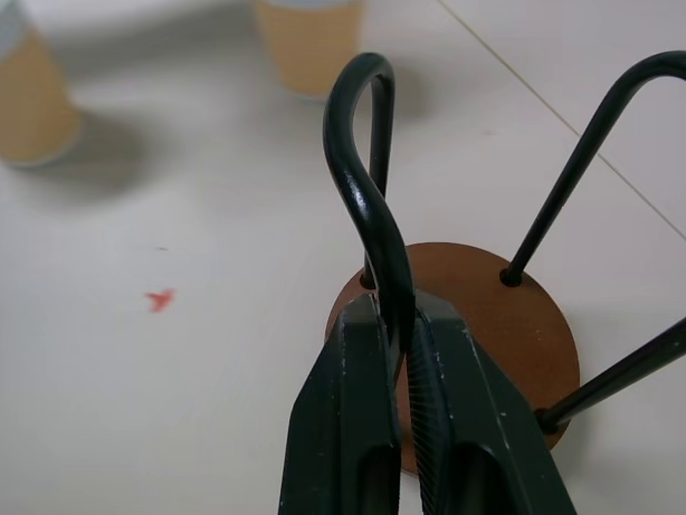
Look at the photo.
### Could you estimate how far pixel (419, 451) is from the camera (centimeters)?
roughly 7.4 cm

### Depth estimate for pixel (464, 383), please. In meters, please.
roughly 0.066 m

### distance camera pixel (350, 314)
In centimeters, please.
roughly 7.9 cm

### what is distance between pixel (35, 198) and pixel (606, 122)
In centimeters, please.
roughly 28.2 cm

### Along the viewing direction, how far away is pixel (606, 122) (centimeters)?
roughly 11.5 cm

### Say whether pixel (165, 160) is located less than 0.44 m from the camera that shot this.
yes

